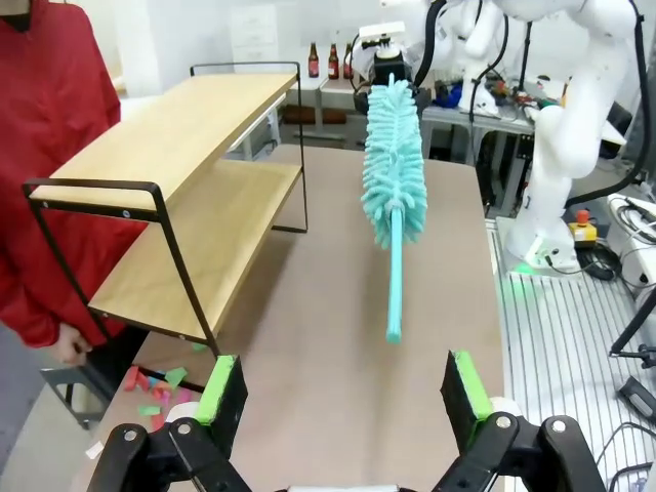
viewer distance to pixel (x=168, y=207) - 29.0 centimeters
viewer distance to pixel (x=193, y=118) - 42.0 centimeters
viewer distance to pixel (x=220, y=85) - 52.2 centimeters
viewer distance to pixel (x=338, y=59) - 197.3 centimeters
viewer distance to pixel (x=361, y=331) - 60.3 centimeters
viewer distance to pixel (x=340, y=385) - 52.8 centimeters
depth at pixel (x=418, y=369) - 54.7 centimeters
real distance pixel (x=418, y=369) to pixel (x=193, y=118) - 48.0 centimeters
